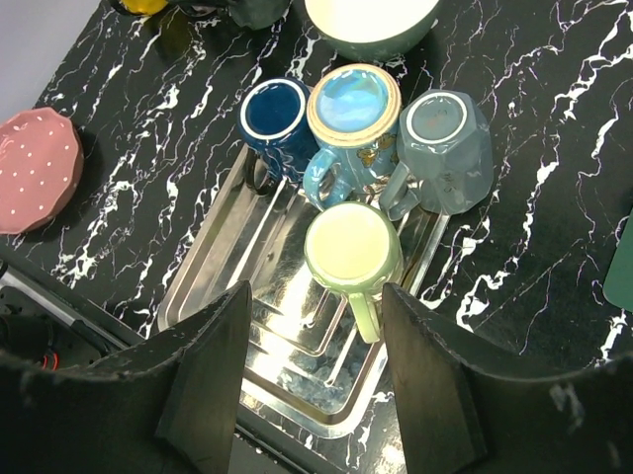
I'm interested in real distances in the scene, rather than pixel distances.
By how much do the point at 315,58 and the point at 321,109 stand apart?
19.7cm

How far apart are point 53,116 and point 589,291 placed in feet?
2.33

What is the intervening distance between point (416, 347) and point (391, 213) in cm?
29.7

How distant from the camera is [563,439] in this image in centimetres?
4.4

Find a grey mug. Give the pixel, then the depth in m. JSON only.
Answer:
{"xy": [445, 133], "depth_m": 0.300}

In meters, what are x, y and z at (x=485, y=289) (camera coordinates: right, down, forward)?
(0.162, 0.048, 0.379)

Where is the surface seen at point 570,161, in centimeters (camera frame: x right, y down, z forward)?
(25.4, -8.1, 38.9)

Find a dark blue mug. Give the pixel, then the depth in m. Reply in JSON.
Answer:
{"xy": [277, 114], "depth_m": 0.390}

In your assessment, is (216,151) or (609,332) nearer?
(609,332)

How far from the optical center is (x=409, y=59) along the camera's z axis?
0.46 metres

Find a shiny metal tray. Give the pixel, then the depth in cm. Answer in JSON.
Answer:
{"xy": [212, 267], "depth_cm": 45.6}

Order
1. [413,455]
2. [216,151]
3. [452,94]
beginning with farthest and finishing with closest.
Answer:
1. [216,151]
2. [452,94]
3. [413,455]

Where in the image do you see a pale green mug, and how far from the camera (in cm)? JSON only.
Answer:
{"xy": [351, 247], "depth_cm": 33.0}

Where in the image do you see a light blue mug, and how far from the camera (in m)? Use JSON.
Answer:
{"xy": [351, 104], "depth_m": 0.336}

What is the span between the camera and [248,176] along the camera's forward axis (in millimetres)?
458

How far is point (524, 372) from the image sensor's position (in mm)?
65

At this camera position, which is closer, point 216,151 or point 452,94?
point 452,94

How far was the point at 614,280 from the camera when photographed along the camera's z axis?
0.35 meters

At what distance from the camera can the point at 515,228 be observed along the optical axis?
0.39 m

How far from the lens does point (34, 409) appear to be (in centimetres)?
4.2

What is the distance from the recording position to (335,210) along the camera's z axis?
1.116 ft

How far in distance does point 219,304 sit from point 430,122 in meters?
0.25
